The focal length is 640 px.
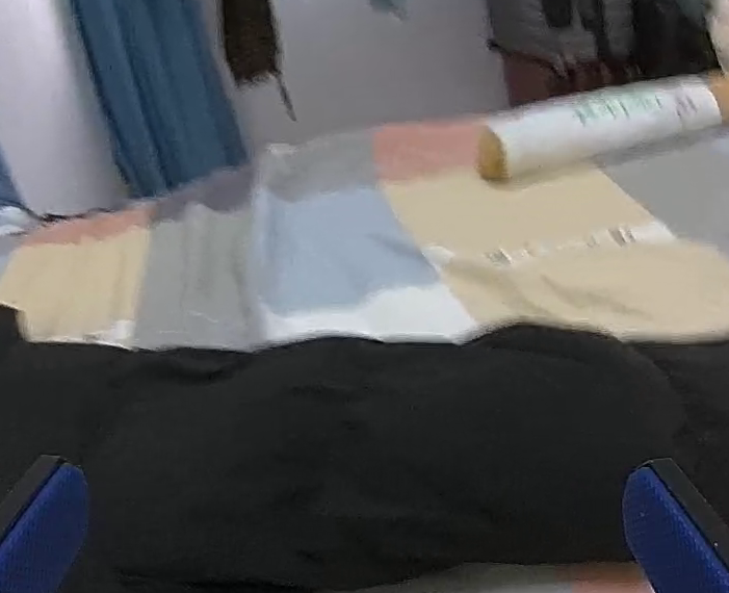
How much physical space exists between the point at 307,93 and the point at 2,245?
148.7cm

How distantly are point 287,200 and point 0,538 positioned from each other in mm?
667

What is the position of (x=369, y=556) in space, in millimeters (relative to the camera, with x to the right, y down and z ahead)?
(3, 115, 267)

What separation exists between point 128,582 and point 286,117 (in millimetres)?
2051

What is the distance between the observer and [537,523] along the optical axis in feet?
0.85

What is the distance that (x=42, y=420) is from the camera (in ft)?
1.32

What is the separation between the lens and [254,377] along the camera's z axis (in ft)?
1.19

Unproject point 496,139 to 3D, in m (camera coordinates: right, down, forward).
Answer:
(0.143, -0.168, 0.665)

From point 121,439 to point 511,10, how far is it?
1.84m

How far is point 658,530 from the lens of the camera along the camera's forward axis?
96 mm

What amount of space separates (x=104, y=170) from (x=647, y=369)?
6.498ft

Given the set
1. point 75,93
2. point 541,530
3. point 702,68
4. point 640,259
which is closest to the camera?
point 541,530

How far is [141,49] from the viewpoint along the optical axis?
1876 mm

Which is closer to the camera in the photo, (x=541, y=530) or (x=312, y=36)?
(x=541, y=530)

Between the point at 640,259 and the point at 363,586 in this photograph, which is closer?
the point at 363,586

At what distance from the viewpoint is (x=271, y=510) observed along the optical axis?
0.918 ft

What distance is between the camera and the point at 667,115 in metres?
0.67

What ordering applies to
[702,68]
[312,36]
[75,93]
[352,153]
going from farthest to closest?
[312,36]
[75,93]
[702,68]
[352,153]

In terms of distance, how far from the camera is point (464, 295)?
0.51 m

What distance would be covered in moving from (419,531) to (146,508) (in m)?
0.14

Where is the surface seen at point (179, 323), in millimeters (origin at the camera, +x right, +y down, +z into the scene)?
(-166, 24, 559)

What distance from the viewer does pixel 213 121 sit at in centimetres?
206.8

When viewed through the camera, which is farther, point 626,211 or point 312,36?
point 312,36
